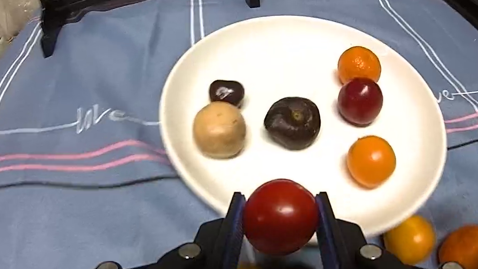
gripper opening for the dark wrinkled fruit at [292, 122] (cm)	4.4
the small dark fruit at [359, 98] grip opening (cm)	4.0
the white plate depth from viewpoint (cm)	29.6
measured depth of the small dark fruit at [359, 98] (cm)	22.9
